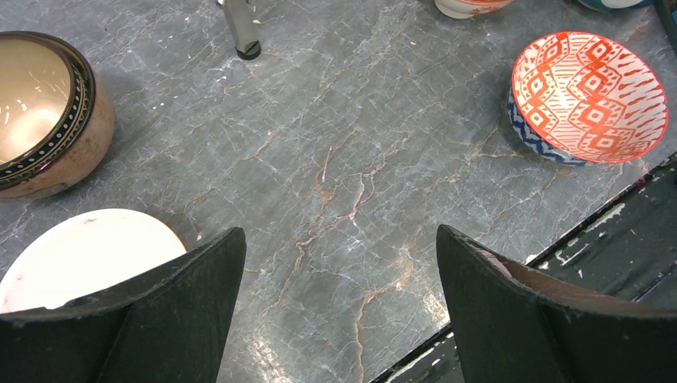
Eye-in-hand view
Prompt: In the direction the gripper is pointing, how far off is the red-orange diamond-patterned bowl at x=591, y=96? Round it.
Response: 7in

Prompt: Determine the left-right offset of the white bowl at x=88, y=247 from the fingertips. Round it.
Response: 7in left

Prompt: How far off is the rack leg at x=242, y=28 from the hand's fingertips? Round it.
Response: 9in

Prompt: How much more must the gripper move forward for its fingers to be level with the dark brown bowl at x=40, y=112? Round it.
Response: 5in

Prompt: Sideways, where's the red-orange diamond-patterned bowl at x=591, y=96 compared to the fingertips? Round it.
Response: 9in right

Prompt: Left or right: where is the dark brown bowl at x=40, y=112 relative to the jaws?
Response: Left

